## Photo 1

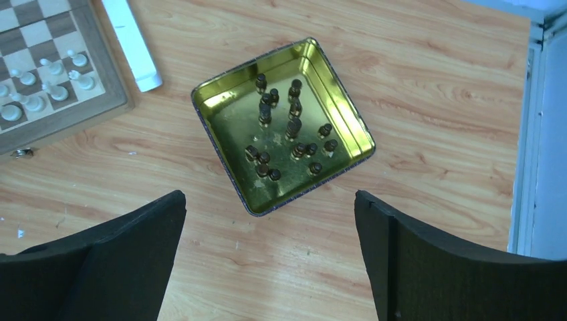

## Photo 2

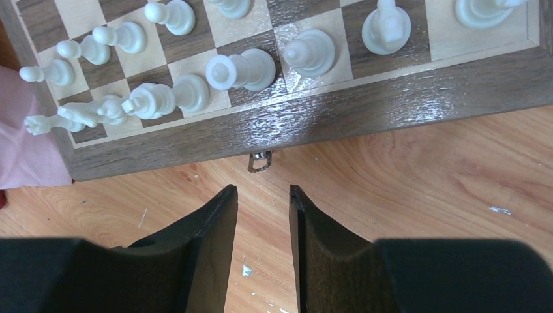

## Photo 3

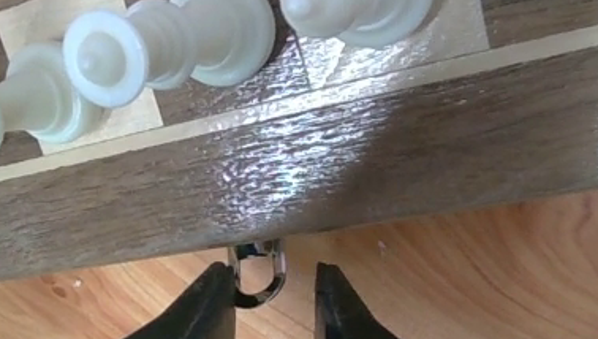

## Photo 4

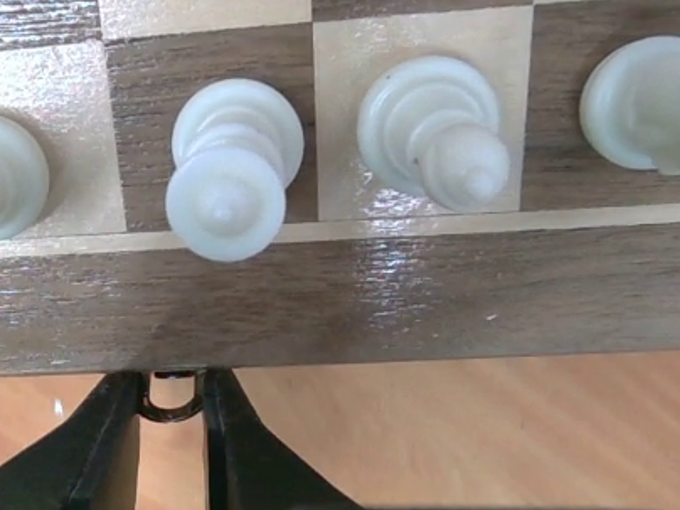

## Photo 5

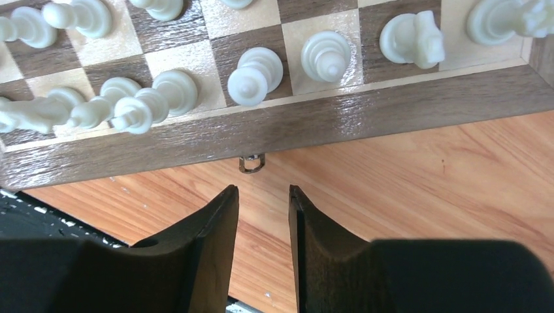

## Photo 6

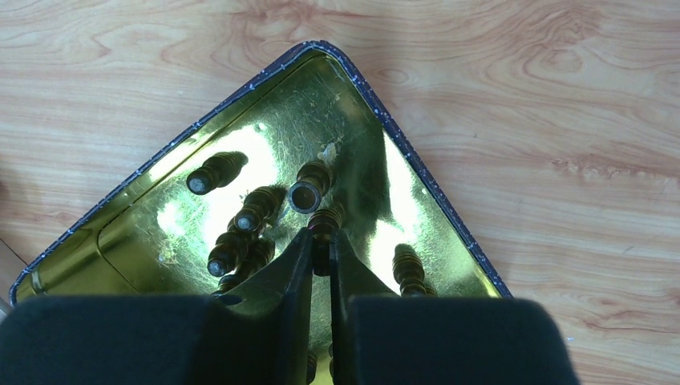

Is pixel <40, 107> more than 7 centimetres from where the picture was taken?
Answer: Yes
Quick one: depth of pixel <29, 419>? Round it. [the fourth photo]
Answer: Estimated at 16 centimetres.
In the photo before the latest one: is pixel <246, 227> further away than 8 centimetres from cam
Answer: Yes
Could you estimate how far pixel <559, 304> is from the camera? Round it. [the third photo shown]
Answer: That's 14 centimetres.
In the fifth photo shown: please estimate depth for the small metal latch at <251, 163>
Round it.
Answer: About 16 centimetres.
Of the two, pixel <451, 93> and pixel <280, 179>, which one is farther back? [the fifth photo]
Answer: Pixel <280, 179> is more distant.
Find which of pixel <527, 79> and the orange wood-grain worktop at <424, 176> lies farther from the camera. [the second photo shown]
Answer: The orange wood-grain worktop at <424, 176> is farther.
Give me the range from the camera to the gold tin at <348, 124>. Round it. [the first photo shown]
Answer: The gold tin at <348, 124> sits about 38 centimetres away.
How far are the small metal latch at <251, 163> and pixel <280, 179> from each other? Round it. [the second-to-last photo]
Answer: Around 2 centimetres.
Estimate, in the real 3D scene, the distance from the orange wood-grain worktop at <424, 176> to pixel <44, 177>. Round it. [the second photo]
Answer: Roughly 28 centimetres in a straight line.
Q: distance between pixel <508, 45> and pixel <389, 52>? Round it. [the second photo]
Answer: The distance is about 4 centimetres.
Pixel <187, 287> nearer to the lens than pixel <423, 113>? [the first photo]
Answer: Yes
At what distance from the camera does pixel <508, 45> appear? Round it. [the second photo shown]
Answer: 10 centimetres or so.
